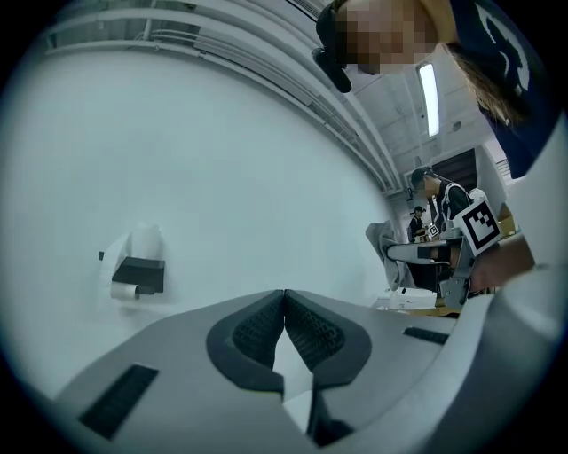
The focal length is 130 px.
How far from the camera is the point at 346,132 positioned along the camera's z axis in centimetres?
159.7

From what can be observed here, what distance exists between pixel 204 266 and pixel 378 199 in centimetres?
259.5

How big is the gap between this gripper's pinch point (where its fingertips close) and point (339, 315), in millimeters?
49

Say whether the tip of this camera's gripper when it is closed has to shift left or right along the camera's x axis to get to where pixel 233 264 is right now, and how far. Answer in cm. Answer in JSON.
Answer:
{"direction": "left", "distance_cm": 20.8}

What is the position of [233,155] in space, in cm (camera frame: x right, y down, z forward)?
(-27.1, -37.4, 64.5)

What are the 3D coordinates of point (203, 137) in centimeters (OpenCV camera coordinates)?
(-42.1, -45.7, 56.4)

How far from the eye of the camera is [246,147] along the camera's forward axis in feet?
2.33

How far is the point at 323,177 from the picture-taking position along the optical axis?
3.585ft

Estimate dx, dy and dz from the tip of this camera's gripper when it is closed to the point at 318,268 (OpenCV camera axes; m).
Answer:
(0.188, 0.197, 0.640)

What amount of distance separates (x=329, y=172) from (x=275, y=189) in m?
0.73

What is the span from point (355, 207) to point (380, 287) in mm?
927

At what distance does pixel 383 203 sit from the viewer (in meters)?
2.28

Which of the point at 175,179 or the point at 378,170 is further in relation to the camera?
the point at 378,170

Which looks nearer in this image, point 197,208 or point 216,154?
point 197,208

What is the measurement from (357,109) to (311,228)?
1911 millimetres

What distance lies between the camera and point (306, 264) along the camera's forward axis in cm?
70.7

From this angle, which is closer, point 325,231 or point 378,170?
point 325,231

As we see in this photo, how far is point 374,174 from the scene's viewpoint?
2.36 metres

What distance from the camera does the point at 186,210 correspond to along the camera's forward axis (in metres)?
0.45

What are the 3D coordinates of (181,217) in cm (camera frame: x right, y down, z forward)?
(-38.7, -2.9, 43.1)

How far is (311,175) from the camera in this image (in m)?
0.99

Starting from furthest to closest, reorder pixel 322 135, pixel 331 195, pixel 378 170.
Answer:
pixel 378 170 → pixel 322 135 → pixel 331 195

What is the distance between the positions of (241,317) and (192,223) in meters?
0.51

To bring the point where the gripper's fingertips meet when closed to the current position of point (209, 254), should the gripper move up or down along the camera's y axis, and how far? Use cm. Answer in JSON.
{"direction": "down", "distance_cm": 5.7}

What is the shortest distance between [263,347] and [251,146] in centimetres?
89.1

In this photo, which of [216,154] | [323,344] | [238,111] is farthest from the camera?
[238,111]

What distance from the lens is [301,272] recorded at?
0.67m
